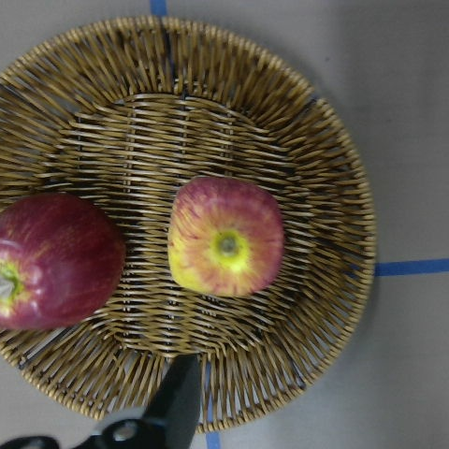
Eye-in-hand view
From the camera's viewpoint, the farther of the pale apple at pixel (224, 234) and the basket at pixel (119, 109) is the basket.
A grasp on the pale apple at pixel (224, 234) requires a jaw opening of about 2 inches.
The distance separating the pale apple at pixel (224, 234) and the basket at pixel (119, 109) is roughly 5 inches.
